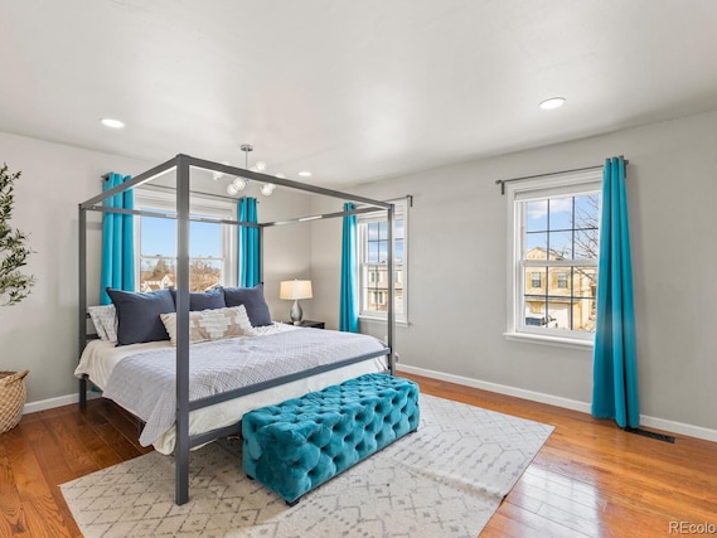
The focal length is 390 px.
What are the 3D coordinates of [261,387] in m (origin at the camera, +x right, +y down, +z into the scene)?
(-0.60, 0.73, 2.37)

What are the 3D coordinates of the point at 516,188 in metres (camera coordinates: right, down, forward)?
(1.53, -0.78, 3.82)

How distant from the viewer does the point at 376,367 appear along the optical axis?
3338mm

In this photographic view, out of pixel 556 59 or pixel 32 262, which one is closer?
pixel 556 59

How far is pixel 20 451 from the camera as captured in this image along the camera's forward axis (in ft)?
8.40

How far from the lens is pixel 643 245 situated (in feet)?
10.3

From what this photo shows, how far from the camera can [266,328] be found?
12.8 feet

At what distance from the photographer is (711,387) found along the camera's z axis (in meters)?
2.89

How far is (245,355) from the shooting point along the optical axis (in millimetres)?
2648

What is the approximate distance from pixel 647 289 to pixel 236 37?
340cm

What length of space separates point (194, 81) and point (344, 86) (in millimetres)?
909

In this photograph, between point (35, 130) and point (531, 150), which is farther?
point (531, 150)

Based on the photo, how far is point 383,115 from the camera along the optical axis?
9.47 ft

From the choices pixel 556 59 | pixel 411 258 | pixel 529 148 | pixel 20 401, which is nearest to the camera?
pixel 556 59

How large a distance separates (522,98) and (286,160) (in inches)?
90.4

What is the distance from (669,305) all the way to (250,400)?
3167mm

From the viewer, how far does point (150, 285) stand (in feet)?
13.2

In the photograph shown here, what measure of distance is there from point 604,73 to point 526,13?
34.8 inches

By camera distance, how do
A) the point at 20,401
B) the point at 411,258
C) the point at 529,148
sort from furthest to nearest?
the point at 411,258 > the point at 529,148 > the point at 20,401

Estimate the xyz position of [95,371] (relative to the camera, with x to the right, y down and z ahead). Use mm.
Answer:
(-2116, 820, 3044)

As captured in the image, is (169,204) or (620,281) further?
(169,204)

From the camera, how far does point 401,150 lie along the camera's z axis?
373cm

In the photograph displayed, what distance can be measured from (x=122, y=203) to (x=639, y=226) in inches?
178
